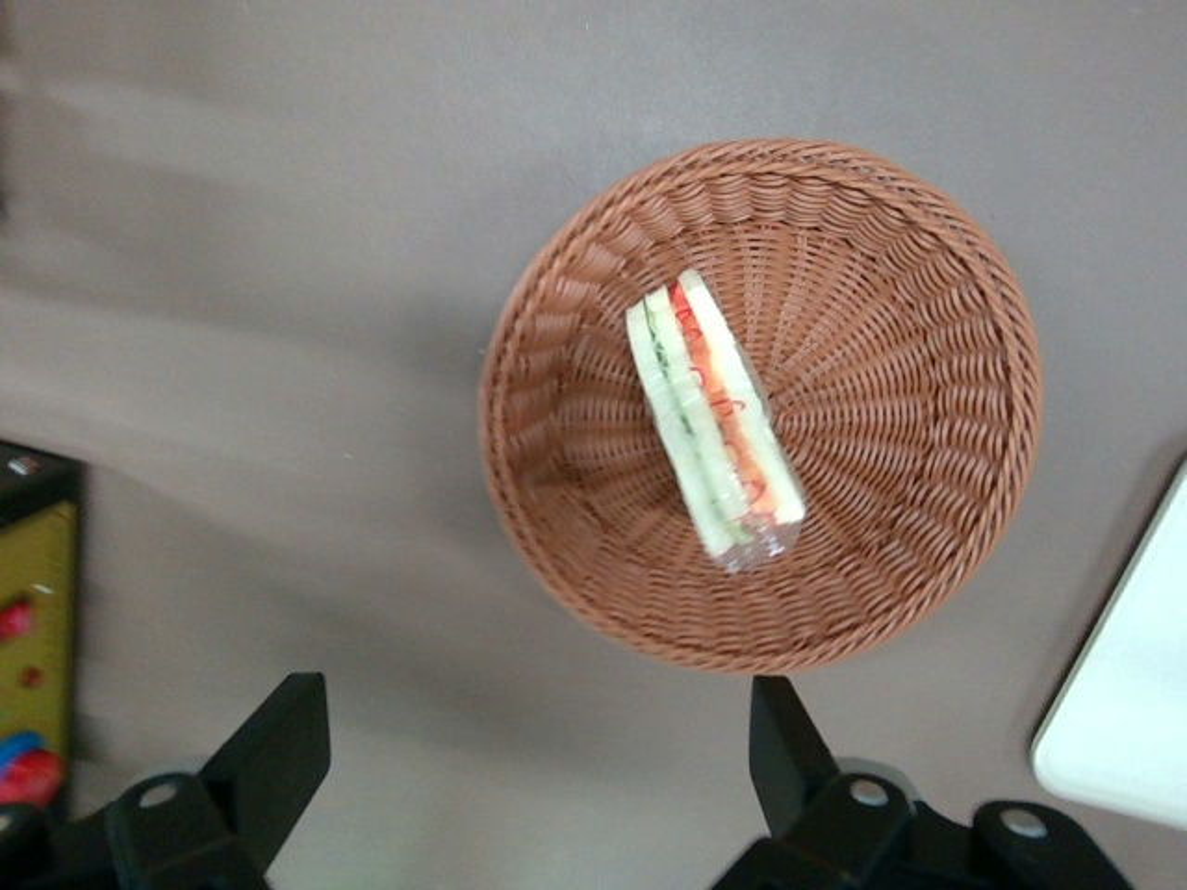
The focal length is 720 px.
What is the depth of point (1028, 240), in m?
0.395
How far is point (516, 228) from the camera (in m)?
0.410
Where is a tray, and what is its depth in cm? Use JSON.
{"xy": [1132, 712], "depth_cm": 47.4}
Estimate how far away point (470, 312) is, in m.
0.426
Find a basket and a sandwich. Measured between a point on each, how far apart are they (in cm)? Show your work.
Basket: pixel (891, 243), depth ~ 37.3 cm
Sandwich: pixel (714, 418), depth ~ 33.9 cm
Gap across the image ~ 13.4 cm
Depth gap = 37.3 - 33.9 = 3.4 cm
Straight-line distance = sqrt(gap across the image**2 + depth gap**2) = sqrt(13.4**2 + 3.4**2) = 13.8 cm
